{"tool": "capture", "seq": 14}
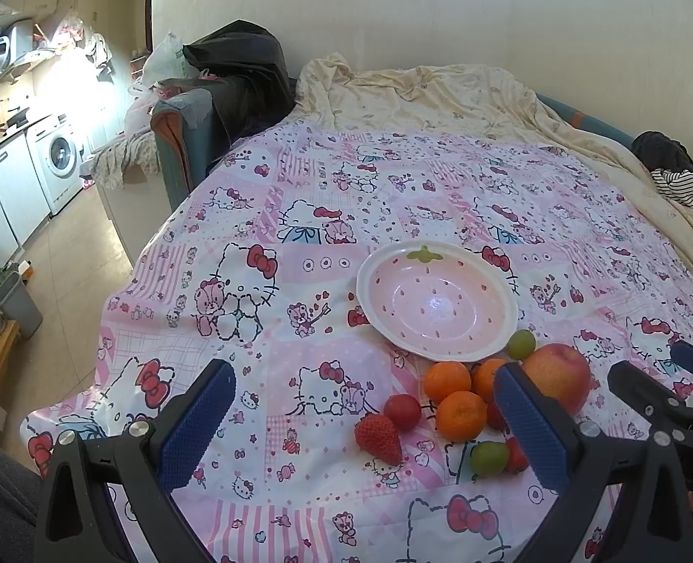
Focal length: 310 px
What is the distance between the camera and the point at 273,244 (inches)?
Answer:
15.3
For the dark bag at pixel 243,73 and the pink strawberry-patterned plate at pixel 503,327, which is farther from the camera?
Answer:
dark bag
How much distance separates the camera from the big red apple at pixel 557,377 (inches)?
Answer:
8.4
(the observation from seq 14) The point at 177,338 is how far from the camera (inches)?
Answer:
11.0
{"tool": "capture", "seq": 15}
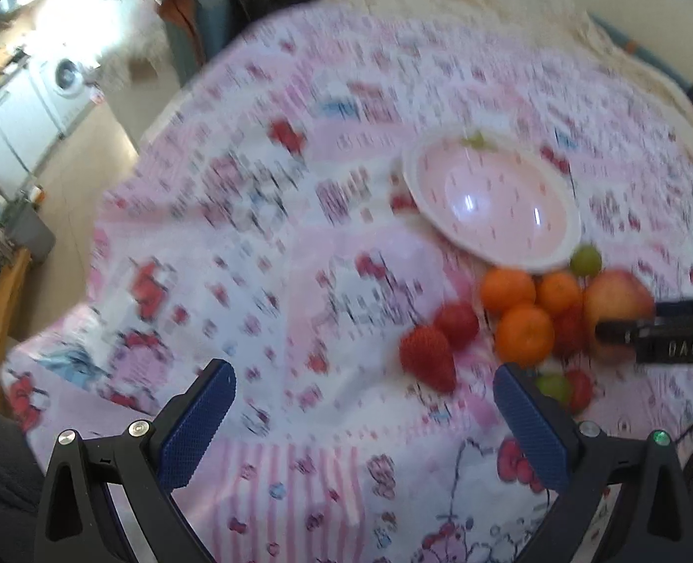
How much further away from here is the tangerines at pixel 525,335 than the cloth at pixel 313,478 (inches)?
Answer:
1.0
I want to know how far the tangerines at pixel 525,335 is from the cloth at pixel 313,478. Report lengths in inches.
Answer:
6.1
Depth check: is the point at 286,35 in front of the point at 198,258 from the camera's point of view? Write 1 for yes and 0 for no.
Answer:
0
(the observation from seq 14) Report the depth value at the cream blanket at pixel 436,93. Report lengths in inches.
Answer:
47.8
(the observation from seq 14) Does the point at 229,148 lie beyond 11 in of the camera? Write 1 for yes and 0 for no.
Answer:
1
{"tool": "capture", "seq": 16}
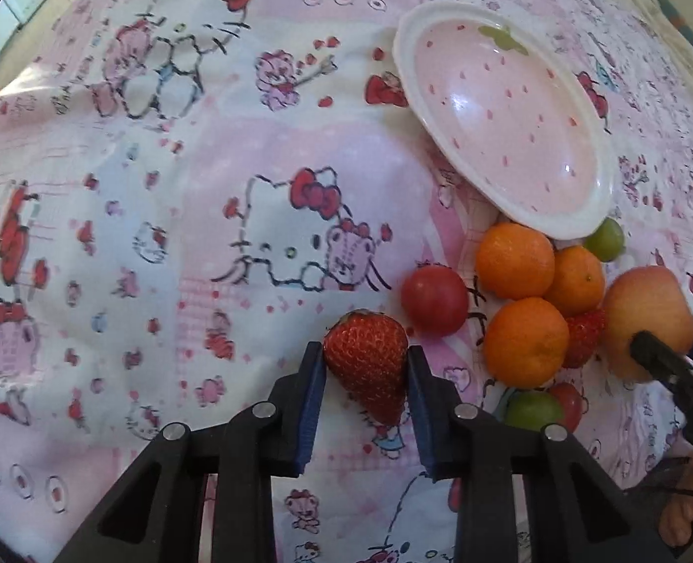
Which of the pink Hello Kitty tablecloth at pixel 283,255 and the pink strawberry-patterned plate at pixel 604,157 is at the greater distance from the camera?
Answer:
pink strawberry-patterned plate
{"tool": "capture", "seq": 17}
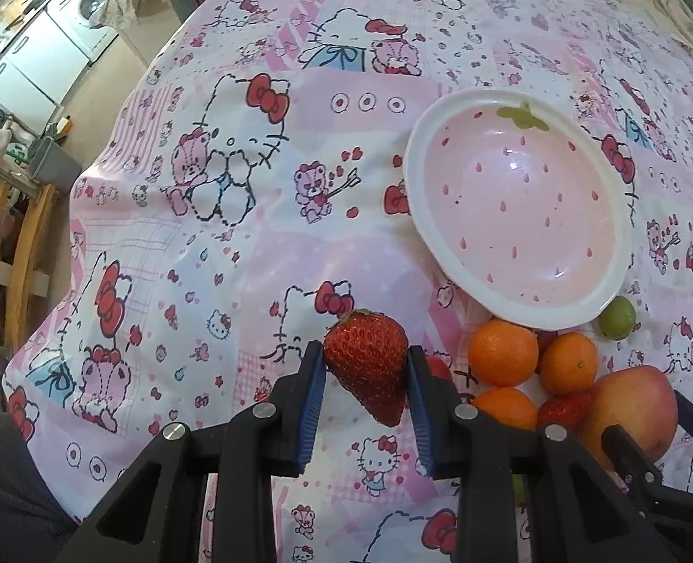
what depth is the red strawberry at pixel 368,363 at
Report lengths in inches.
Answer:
4.2
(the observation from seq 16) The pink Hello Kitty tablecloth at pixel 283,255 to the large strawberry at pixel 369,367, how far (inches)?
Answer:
2.2
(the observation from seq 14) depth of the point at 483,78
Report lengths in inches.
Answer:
47.9
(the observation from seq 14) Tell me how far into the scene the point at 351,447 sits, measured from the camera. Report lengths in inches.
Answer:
8.8
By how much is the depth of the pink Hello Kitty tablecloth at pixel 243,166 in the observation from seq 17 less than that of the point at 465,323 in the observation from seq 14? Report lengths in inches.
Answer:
5.2
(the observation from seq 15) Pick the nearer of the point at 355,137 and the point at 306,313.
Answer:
point at 306,313
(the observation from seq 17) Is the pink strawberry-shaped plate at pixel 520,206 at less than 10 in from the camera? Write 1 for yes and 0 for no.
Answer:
1
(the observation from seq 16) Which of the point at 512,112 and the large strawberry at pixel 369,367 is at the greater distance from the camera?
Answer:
point at 512,112
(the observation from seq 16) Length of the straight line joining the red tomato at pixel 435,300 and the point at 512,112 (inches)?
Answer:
6.6
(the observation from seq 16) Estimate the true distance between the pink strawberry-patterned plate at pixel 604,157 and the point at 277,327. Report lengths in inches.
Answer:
10.9
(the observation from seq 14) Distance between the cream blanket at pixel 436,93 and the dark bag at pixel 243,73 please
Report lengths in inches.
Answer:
34.9
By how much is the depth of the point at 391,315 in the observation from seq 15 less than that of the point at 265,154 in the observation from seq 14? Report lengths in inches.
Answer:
13.0
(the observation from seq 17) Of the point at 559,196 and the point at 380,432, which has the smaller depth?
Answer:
point at 380,432
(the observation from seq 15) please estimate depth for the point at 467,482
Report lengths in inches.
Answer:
5.7
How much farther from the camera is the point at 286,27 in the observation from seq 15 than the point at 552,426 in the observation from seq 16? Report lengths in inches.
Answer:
12.3
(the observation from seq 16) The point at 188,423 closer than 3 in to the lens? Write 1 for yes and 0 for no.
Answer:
0
